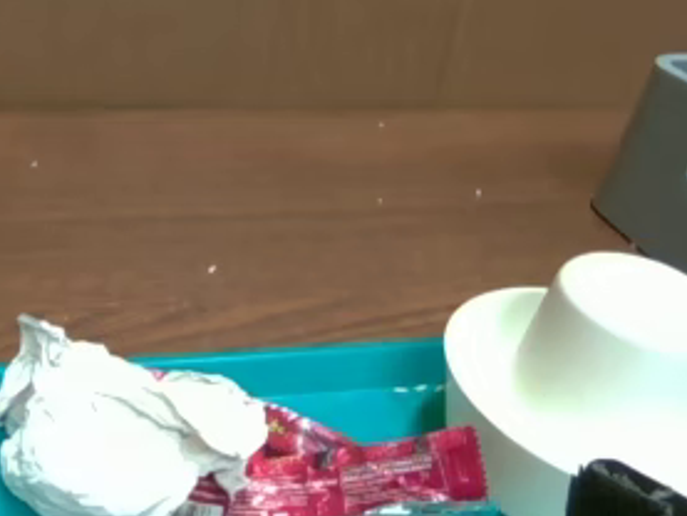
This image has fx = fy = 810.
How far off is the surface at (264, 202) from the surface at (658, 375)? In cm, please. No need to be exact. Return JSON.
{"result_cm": 27}

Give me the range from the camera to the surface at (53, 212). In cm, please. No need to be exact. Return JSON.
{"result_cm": 46}

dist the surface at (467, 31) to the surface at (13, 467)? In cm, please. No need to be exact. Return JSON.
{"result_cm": 51}

